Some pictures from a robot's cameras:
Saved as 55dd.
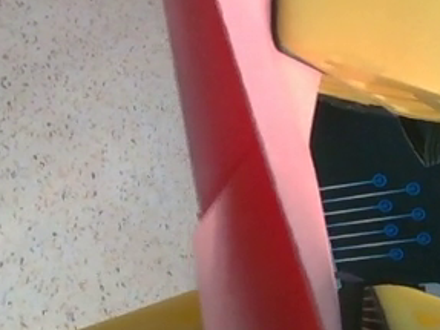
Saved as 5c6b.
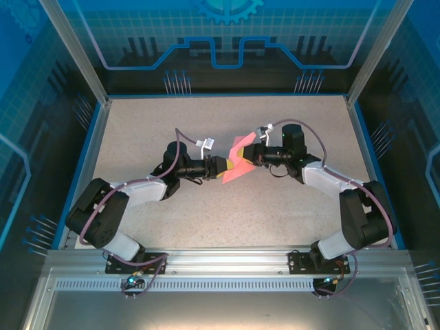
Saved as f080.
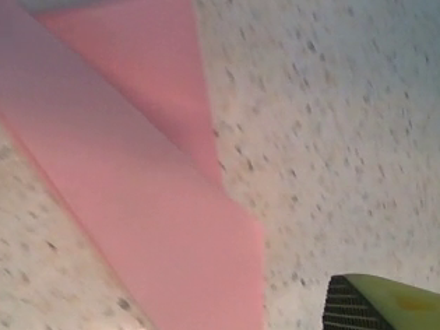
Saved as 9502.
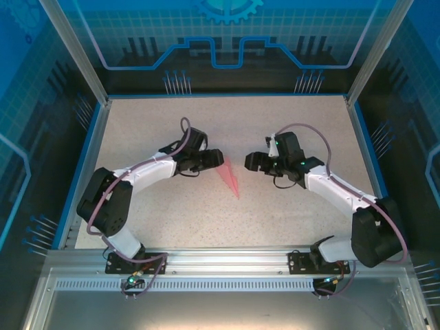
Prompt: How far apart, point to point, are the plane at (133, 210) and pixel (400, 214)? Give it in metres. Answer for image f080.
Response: My estimate is 0.141 m.

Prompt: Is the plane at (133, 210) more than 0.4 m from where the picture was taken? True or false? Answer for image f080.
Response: False

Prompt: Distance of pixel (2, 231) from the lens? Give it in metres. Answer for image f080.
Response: It's roughly 0.159 m from the lens.

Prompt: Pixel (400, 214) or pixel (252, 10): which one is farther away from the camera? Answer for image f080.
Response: Pixel (400, 214) is more distant.

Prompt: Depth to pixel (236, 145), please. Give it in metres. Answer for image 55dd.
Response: Its depth is about 0.071 m.

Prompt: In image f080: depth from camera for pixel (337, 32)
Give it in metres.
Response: It's roughly 0.234 m from the lens.

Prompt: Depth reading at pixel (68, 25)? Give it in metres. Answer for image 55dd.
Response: Maybe 0.352 m.

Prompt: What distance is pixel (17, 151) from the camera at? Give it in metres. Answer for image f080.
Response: It's roughly 0.158 m from the lens.

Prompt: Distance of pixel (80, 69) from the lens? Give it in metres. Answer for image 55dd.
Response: 0.358 m from the camera.

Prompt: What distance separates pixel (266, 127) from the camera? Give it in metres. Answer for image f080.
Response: Roughly 0.216 m from the viewpoint.

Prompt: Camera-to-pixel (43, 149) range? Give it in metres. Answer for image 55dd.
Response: Close to 0.323 m.

